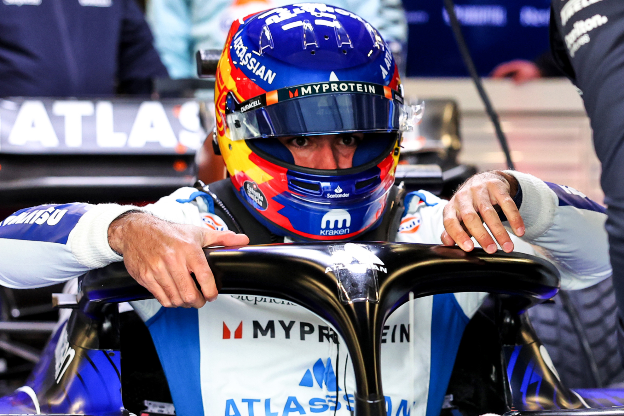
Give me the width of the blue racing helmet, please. About 0.26 metres.
